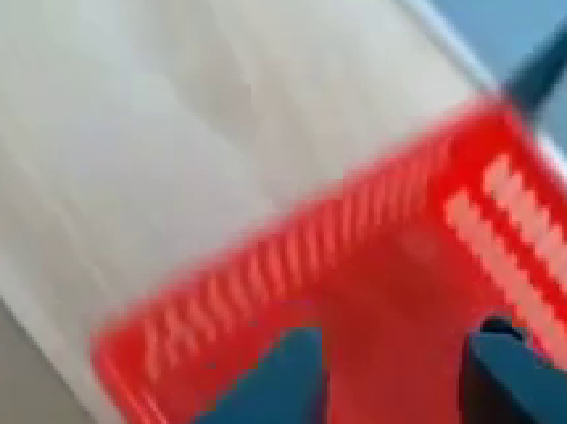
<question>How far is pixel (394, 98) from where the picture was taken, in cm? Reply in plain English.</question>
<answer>Pixel (394, 98) is at a depth of 34.0 centimeters.</answer>
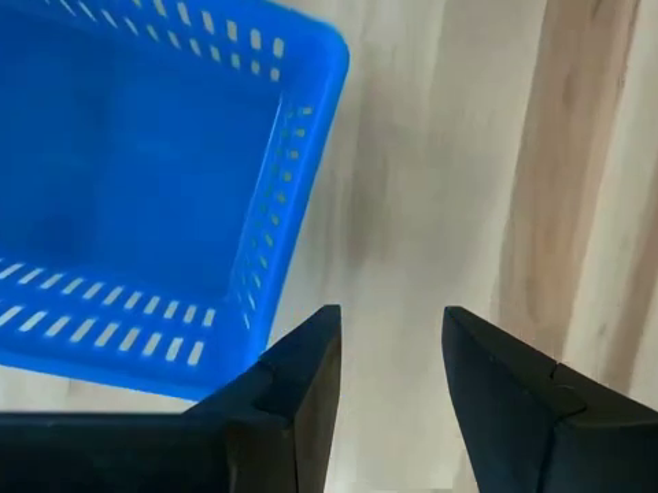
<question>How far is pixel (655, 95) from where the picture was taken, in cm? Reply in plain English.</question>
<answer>Pixel (655, 95) is at a depth of 19.9 centimeters.</answer>
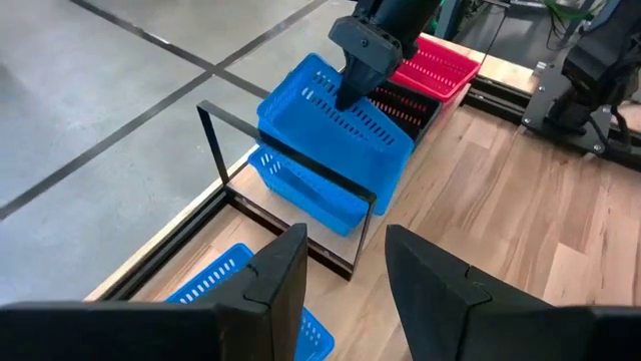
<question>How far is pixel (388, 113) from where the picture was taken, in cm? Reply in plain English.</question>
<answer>Pixel (388, 113) is at a depth of 50.9 centimeters.</answer>
